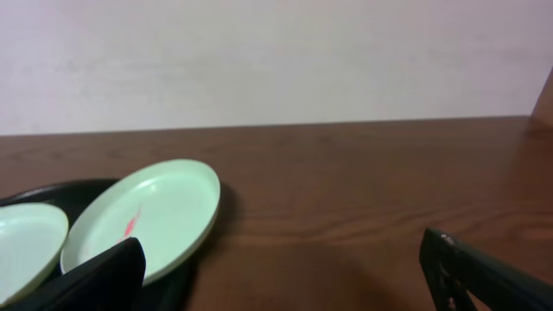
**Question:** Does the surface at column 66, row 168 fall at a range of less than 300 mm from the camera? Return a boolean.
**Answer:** false

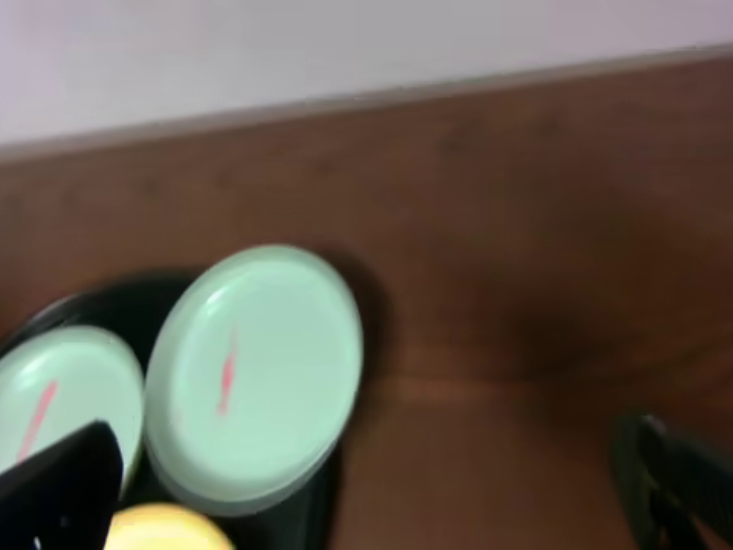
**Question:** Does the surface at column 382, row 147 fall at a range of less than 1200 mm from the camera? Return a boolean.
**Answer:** true

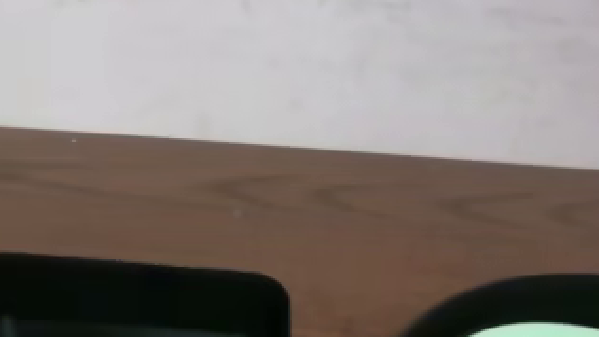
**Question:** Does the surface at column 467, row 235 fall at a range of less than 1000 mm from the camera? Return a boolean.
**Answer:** true

